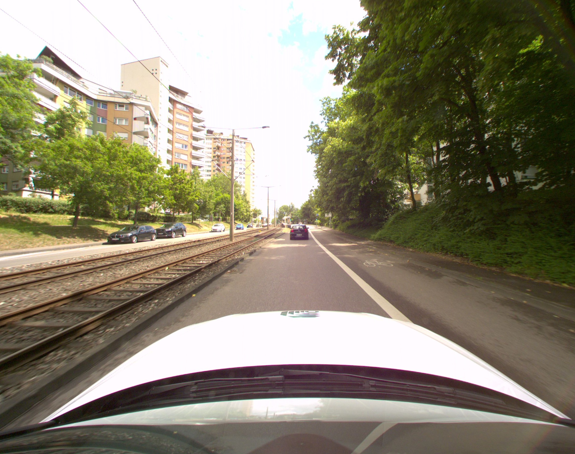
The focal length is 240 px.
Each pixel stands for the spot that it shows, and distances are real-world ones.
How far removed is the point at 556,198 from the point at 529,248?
7.18 feet

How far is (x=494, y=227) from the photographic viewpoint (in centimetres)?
765

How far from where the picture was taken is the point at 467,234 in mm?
8498

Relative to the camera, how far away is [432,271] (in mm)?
7055

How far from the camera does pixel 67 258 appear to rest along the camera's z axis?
10.3m

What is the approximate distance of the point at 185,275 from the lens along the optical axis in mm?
7708

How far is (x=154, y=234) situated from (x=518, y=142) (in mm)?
24621

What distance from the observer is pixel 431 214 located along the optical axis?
12.4m

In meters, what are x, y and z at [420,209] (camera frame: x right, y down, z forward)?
(8.45, -1.12, 14.50)

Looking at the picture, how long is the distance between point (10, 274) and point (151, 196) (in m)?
24.5

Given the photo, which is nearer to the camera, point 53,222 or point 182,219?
point 53,222

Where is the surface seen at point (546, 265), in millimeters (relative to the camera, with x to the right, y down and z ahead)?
(6337, 919, 5512)

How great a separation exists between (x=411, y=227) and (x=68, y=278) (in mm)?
14135

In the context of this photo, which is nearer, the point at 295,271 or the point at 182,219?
the point at 295,271

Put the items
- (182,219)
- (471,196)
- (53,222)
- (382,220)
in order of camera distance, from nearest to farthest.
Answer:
1. (471,196)
2. (382,220)
3. (53,222)
4. (182,219)

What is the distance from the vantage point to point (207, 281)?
6090mm

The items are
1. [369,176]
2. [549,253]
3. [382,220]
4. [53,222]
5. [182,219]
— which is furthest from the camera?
[182,219]

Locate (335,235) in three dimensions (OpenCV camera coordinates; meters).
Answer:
(5.52, 0.98, 26.59)

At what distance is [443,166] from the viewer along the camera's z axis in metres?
8.15

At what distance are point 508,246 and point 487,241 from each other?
2.80 feet

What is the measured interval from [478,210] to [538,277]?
2.61 m

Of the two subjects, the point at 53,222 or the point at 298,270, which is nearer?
the point at 298,270

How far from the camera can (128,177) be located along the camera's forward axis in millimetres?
21411
